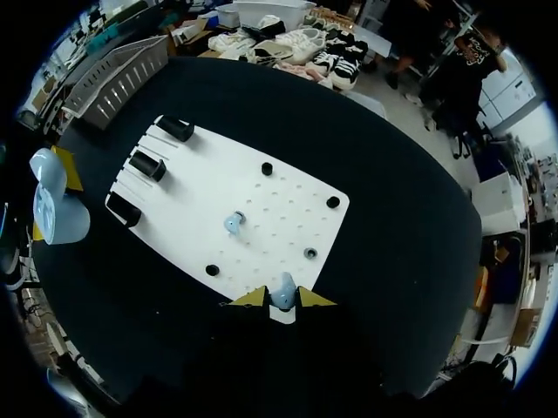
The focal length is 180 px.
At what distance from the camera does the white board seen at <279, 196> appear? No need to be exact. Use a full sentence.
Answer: From the lens, the white board seen at <279, 196> is about 20 cm away.
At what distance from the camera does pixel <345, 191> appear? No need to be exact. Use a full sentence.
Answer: As far as I can tell, pixel <345, 191> is 21 cm from the camera.
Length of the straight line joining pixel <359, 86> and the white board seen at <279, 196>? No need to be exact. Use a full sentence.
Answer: The real-world distance between pixel <359, 86> and the white board seen at <279, 196> is approximately 177 cm.
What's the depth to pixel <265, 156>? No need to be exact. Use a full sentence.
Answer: The depth of pixel <265, 156> is 20 cm.
